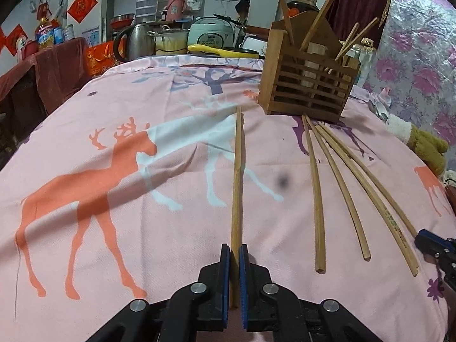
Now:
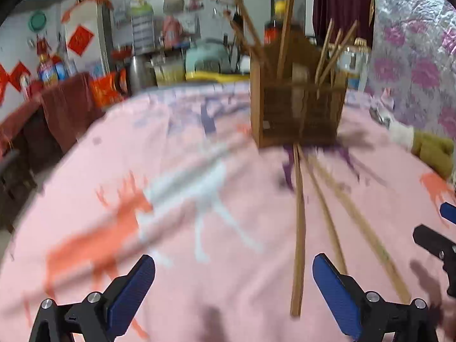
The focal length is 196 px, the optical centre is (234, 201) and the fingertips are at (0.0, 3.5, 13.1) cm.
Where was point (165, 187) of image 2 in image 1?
[171, 130]
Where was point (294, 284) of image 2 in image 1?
[316, 238]
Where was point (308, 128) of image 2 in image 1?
[317, 101]
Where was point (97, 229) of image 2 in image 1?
[89, 171]
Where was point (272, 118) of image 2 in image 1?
[285, 85]
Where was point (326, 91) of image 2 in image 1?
[338, 70]
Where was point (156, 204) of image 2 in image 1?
[160, 147]
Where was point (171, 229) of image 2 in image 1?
[178, 172]
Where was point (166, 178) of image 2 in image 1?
[172, 124]
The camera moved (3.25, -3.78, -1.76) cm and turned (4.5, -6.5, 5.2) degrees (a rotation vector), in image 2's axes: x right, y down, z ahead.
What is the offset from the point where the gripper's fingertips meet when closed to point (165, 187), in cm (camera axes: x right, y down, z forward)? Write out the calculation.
Match in image 1: (171, 130)
Lens distortion: too large to triangulate
Depth by eye ≈ 22.6 cm
Right of the camera ≈ -8.4 cm
Down from the camera ≈ -1.7 cm
From the fingertips = (right, down, depth) − fingertips = (-8.4, -1.7, 22.6) − (0.0, 3.5, 13.1) = (-8.4, -5.2, 9.5) cm
Is that point where the fingertips would close? no
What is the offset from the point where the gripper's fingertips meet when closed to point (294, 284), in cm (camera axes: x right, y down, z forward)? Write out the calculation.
Match in image 1: (316, 238)
Lens distortion: large, but it has little effect on this depth
Corrected for the turn = (316, 238) rotated by (-4.5, 6.5, -5.2) degrees = (349, 248)
Parallax in x = 349 − 294 = 55 px
Pixels from centre = 349 − 234 = 115 px
Depth = (focal length × move right − pixels from centre × move ahead) / parallax = (196 × 3.25 − 115 × (-1.76)) / 55 = (637 − (-202.4)) / 55 = 839.4 / 55 = 15.3 cm
Right of the camera ≈ 5.2 cm
Down from the camera ≈ 7.1 cm
From the fingertips = (right, down, depth) − fingertips = (5.2, 7.1, 15.3) − (0.0, 3.5, 13.1) = (5.2, 3.6, 2.2) cm
Is that point where the fingertips would close? no
